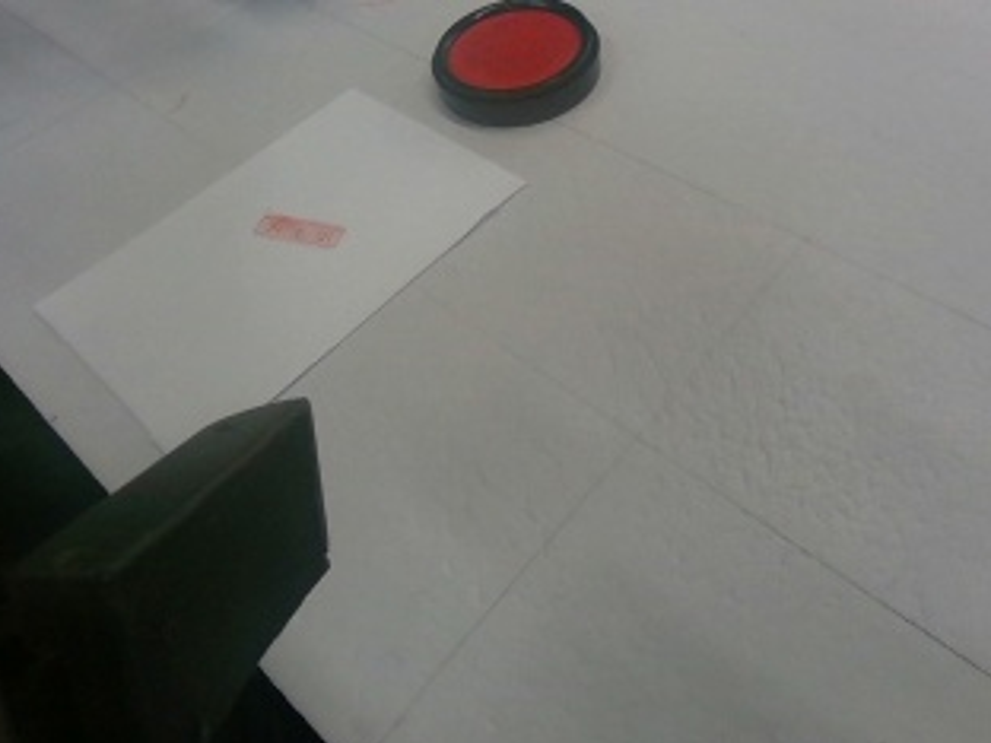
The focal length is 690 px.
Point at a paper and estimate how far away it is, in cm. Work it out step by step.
Position in the image: (214, 309)
Opposite edges: (107, 383), (453, 146)
Size in the image = sqrt((453 - 107)^2 + (383 - 146)^2) = 419 px
True size ≈ 14.6 cm
Depth = focal length * true size / size in the image = 690 * 14.6 / 419 = 24.0 cm
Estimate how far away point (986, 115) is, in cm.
25.4
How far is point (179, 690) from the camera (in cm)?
6.4
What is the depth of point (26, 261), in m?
0.258
